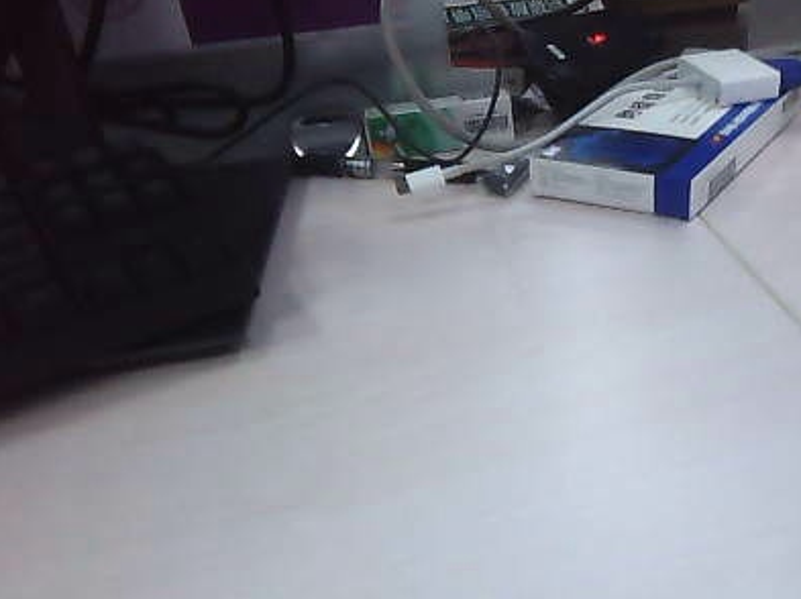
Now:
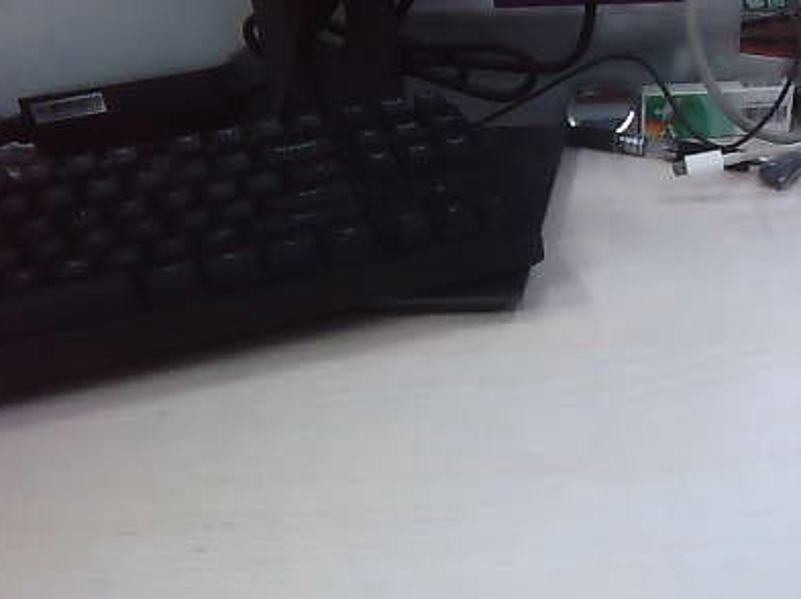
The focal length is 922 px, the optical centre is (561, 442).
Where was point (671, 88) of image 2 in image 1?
[391, 108]
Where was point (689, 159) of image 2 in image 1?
[411, 177]
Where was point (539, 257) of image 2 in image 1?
[255, 293]
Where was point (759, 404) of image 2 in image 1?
[487, 409]
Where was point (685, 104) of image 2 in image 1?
[407, 123]
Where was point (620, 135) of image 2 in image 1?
[348, 159]
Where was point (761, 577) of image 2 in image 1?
[488, 579]
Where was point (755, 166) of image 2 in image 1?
[480, 176]
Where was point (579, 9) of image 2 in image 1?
[278, 39]
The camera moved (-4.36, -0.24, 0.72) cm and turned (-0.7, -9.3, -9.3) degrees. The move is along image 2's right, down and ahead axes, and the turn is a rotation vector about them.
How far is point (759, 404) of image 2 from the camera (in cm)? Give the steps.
Same point in image 1: (487, 409)
Lens distortion: small
Without the rotation = (487, 409) rotated by (0.7, 9.3, 9.3) degrees = (644, 398)
Disparity in x = 644 − 759 = -115 px
Pixels from centre = 644 − 561 = 83 px
Depth = (focal length × move right − pixels from centre × move ahead) / disparity = (922 × (-4.36) − 83 × 0.72) / (-115) = (-4019.92 − 59.76) / (-115) = -4079.68 / (-115) = 35.5 cm
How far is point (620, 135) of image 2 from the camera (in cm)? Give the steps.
Same point in image 1: (348, 159)
Lens distortion: small
Without the rotation = (348, 159) rotated by (0.7, 9.3, 9.3) degrees = (548, 134)
Disparity in x = 548 − 620 = -72 px
Pixels from centre = 548 − 561 = -13 px
Depth = (focal length × move right − pixels from centre × move ahead) / disparity = (922 × (-4.36) − (-13) × 0.72) / (-72) = (-4019.92 − (-9.36)) / (-72) = -4010.56 / (-72) = 55.7 cm
